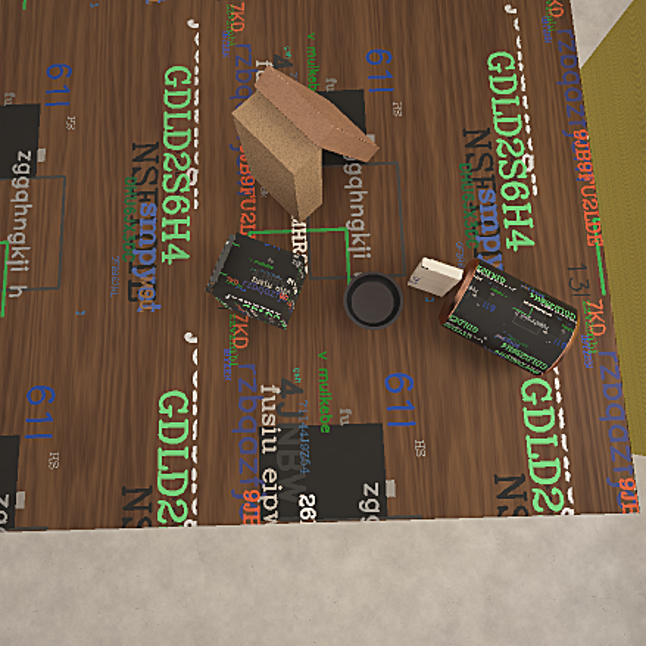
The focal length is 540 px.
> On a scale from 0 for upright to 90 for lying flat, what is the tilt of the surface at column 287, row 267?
90°
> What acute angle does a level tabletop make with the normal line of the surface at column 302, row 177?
0°
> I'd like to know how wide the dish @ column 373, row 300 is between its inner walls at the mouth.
0.055 m
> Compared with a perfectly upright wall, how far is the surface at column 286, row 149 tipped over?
90°
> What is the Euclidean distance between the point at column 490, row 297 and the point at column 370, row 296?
0.126 m
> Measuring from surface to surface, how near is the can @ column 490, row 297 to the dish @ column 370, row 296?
0.036 m
